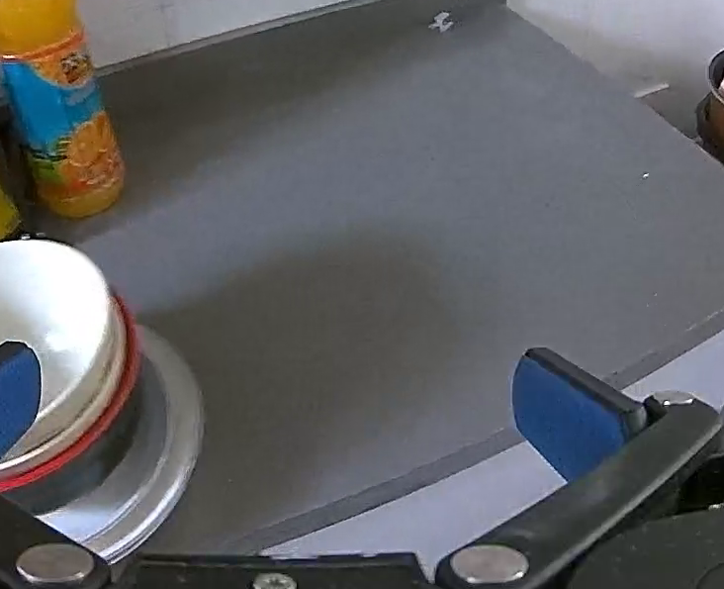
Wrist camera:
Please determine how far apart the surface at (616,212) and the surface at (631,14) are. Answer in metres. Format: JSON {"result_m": 0.527}
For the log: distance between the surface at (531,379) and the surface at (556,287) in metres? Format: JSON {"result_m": 0.429}
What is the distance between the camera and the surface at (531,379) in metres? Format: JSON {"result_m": 0.124}
